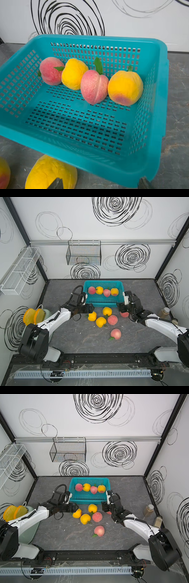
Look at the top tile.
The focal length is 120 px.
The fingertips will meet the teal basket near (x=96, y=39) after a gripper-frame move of 1.7cm to the left, 9.3cm up and 25.8cm forward.
